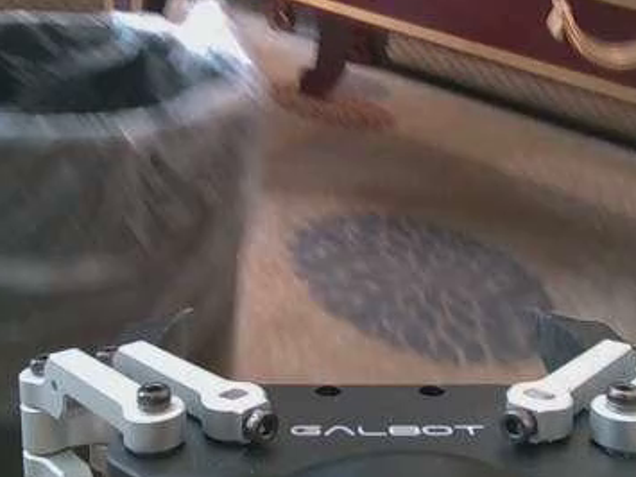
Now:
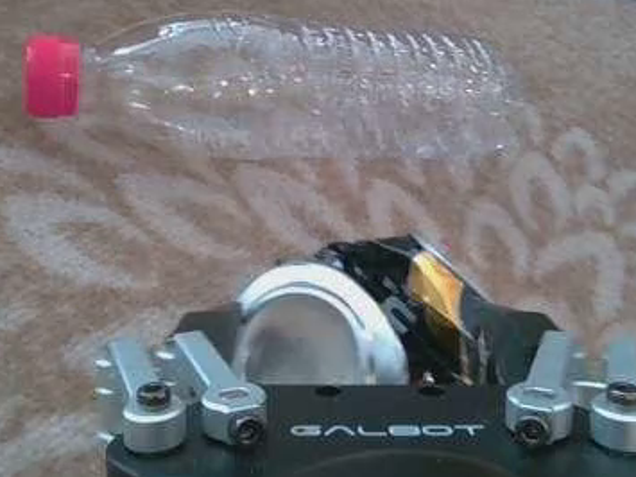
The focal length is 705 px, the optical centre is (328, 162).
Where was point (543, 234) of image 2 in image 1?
out of view
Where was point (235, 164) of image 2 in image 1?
out of view
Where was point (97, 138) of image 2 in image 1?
out of view
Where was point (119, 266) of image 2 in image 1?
out of view
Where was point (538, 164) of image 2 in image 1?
out of view
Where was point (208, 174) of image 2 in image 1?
out of view
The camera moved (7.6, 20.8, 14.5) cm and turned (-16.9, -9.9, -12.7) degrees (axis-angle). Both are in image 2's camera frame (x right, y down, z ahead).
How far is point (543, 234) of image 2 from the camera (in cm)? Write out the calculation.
Match in image 1: out of view, so can't triangulate
Estimated depth ≈ 35.3 cm
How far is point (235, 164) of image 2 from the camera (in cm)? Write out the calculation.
Match in image 1: out of view, so can't triangulate
Estimated depth ≈ 31.8 cm
